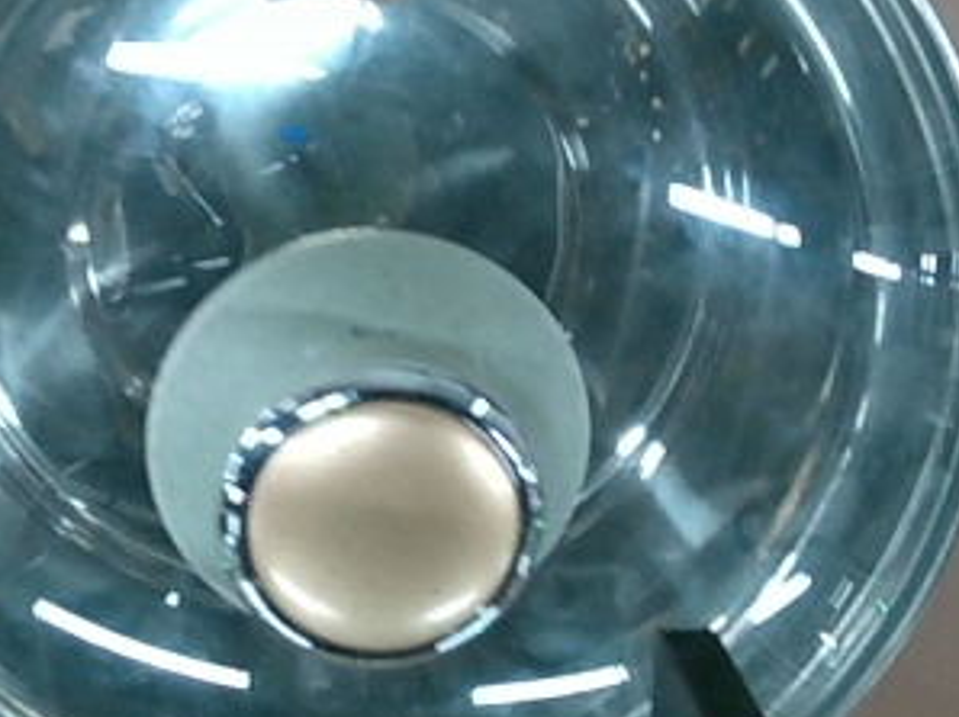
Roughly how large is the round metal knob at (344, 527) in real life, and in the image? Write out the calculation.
Actual span ≈ 4.0 cm
Edges: (239, 527), (526, 527)
Apparent span = 526 - 239 = 287 px
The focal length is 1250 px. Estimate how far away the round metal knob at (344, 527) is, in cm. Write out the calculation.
Depth = focal length · actual span / apparent span = 1250 · 4.0 / 287 = 17.4 cm
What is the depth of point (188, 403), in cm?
19.1
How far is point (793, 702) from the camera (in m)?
0.25
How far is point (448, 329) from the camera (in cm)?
19.0
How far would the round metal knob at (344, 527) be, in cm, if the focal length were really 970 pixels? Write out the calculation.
Depth = focal length · actual span / apparent span = 970 · 4.0 / 287 = 13.5 cm
